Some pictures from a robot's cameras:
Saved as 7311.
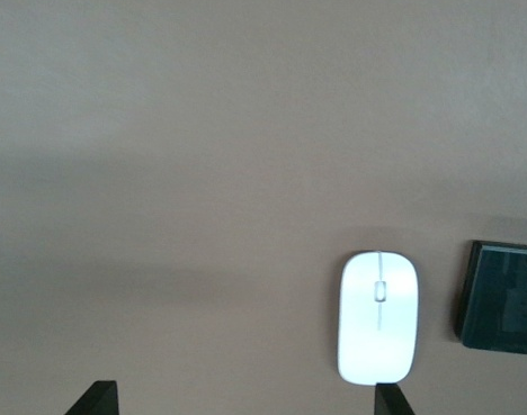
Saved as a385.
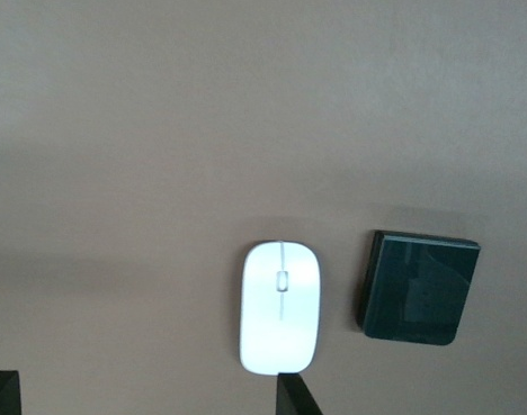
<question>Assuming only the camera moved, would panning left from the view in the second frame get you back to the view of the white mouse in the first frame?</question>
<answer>Yes</answer>
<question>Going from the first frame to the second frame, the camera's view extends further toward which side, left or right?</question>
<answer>Right</answer>
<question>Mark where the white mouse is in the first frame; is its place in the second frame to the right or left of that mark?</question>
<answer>Left</answer>
